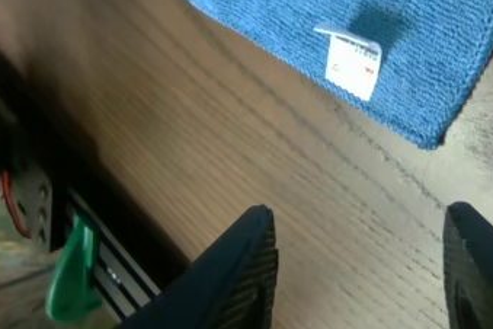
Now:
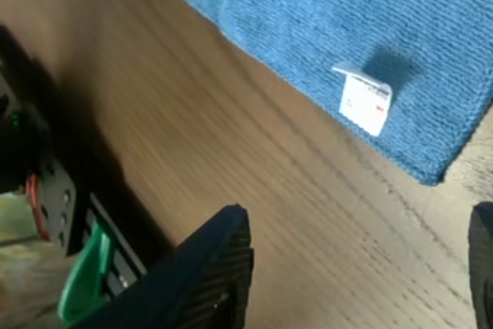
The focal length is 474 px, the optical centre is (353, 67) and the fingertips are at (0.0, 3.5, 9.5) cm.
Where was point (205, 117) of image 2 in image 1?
[182, 94]
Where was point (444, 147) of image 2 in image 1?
[443, 106]
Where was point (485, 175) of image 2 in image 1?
[489, 133]
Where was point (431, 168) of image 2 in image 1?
[429, 130]
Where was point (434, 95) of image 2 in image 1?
[428, 51]
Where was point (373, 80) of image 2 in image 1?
[360, 39]
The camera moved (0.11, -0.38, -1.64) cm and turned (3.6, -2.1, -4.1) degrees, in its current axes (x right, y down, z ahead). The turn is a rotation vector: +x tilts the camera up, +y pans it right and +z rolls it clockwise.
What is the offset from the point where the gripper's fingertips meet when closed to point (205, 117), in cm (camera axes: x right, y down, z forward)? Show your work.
Same point in image 1: (182, 94)
Lens distortion: small
Corrected for the turn = (182, 94) rotated by (-3.6, 2.1, 4.1) degrees = (198, 112)
Shift in x = 198 − 205 = -7 px, too small to triangulate
Depth ≈ 26.9 cm
Right of the camera = (x − centre x) × depth ÷ focal length = (205 − 353) × 26.9 ÷ 474 = -8.4 cm
Down from the camera = (y − centre y) × depth ÷ focal length = (117 − 67) × 26.9 ÷ 474 = 2.8 cm
From the fingertips = (right, down, depth) − fingertips = (-8.4, 2.8, 26.9) − (0.0, 3.5, 9.5) = (-8.4, -0.7, 17.4) cm
Between the fingers? no
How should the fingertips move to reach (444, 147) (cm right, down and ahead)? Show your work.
Same point in image 1: (443, 106)
Lens distortion: small
Corrected for the turn = (443, 106) rotated by (-3.6, 2.1, 4.1) degrees = (458, 144)
Shift in x = 458 − 444 = 14 px
Pixels from centre = 458 − 353 = 105 px
Depth = (focal length × move right − pixels from centre × move ahead) ÷ shift = (474 × 0.11 − 105 × (-1.64)) ÷ 14 = (52.14 − (-172.2)) ÷ 14 = 224.34 ÷ 14 = 16.0 cm
Right of the camera = (x − centre x) × depth ÷ focal length = (444 − 353) × 16.0 ÷ 474 = 3.1 cm
Down from the camera = (y − centre y) × depth ÷ focal length = (147 − 67) × 16.0 ÷ 474 = 2.7 cm
From the fingertips = (right, down, depth) − fingertips = (3.1, 2.7, 16.0) − (0.0, 3.5, 9.5) = (3.1, -0.8, 6.5) cm
Between the fingers? no
